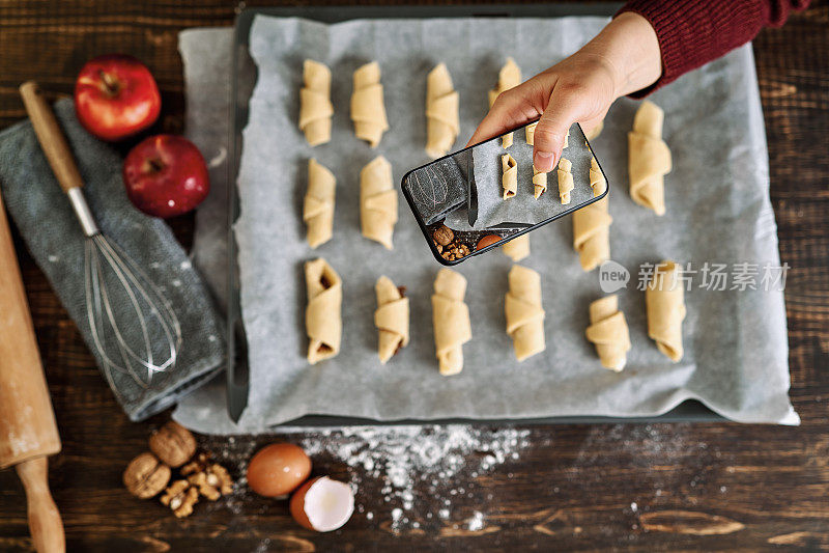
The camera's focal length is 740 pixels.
(1) If I'm looking through this camera, how far away is the smartphone? Round it. Spell it out.
Solution: fifty centimetres
(2) How far is the raw crescent dough pastry at 648,158 from me, looking through this camera? Round it. Spell it out.
Solution: sixty-seven centimetres
(3) How far does the brown egg at 278,469 lie from the point of view of this shot? Round it. Spell it out.
Solution: sixty-four centimetres
(4) From the camera, how far is the red apple at 116,97? Round it. Spell it out.
Solution: sixty-five centimetres
(5) Report the depth value at the wire whisk at 110,275. Round it. Spell it out.
Solution: sixty-seven centimetres
